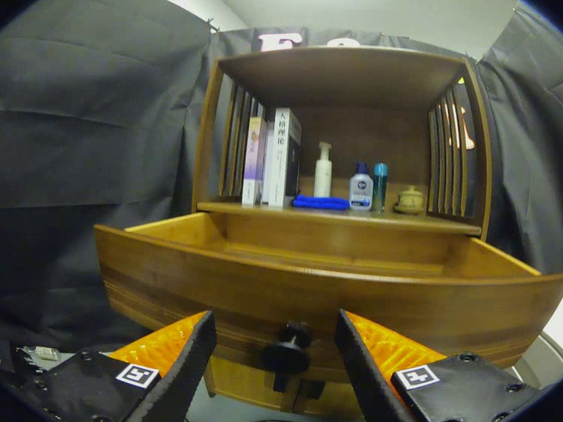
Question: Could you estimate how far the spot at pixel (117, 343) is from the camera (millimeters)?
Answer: approx. 744 mm

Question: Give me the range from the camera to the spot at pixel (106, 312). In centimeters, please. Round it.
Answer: approx. 73 cm

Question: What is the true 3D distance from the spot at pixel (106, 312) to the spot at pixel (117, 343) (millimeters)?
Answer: approx. 190 mm

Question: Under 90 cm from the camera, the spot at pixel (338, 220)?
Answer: yes

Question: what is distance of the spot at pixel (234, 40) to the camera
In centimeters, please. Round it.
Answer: approx. 130 cm

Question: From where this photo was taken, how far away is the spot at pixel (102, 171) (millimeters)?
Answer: approx. 752 mm

